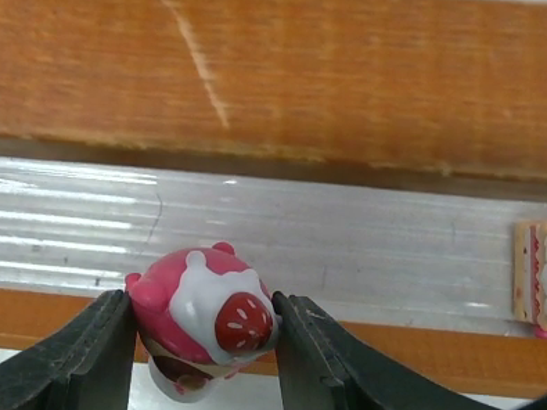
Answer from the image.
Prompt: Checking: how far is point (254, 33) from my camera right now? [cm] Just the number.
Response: 5.2

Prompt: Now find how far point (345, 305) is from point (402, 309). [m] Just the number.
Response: 0.021

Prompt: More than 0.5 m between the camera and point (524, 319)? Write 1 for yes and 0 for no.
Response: 0

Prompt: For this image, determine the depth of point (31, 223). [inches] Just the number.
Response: 7.9

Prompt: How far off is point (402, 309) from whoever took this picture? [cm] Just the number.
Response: 21.1

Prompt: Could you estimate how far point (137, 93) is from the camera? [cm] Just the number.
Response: 5.0

